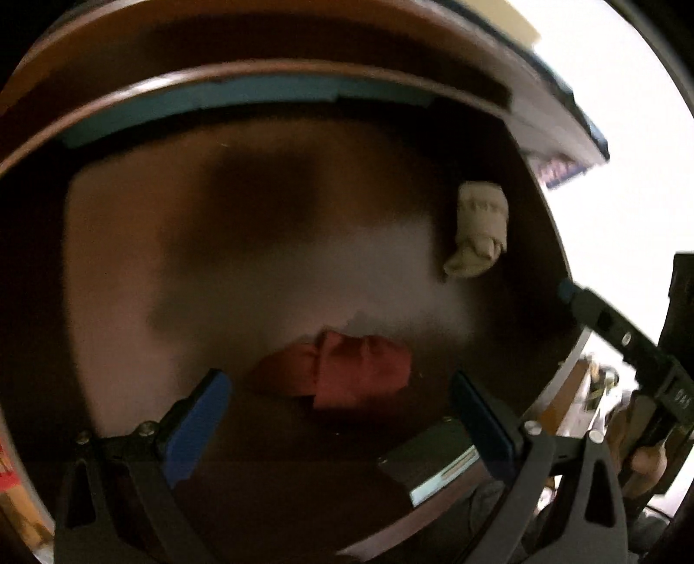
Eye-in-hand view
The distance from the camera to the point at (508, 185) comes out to 206 mm.
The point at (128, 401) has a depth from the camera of 112 mm.
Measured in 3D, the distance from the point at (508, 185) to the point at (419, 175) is 94 mm.
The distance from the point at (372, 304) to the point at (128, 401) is 172 mm.
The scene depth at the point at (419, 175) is 214 mm.
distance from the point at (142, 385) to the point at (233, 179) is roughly 143 mm
